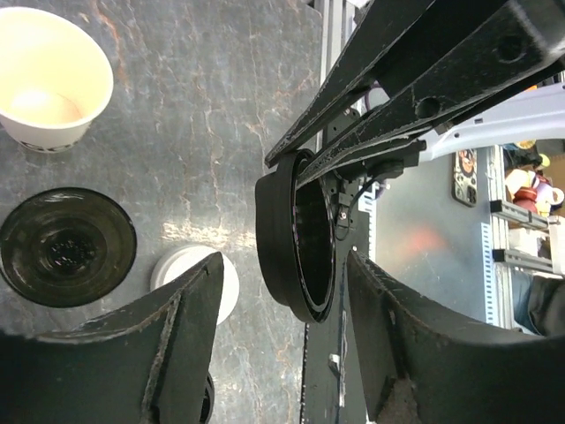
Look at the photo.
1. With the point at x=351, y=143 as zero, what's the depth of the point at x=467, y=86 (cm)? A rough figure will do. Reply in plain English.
Around -3 cm, I think.
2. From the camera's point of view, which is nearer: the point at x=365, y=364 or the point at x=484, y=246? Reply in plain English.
It looks like the point at x=365, y=364 is nearer.
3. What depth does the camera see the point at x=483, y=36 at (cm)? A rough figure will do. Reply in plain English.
Looks like 11 cm.
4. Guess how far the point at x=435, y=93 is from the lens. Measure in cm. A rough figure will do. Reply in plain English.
Depth: 13 cm.
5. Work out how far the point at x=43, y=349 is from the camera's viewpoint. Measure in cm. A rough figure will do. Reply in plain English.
It's roughly 4 cm from the lens.
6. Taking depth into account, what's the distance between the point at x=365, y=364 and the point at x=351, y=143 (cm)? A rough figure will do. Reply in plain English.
They're about 9 cm apart.
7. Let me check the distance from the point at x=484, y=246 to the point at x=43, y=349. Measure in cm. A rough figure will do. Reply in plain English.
It's about 85 cm.
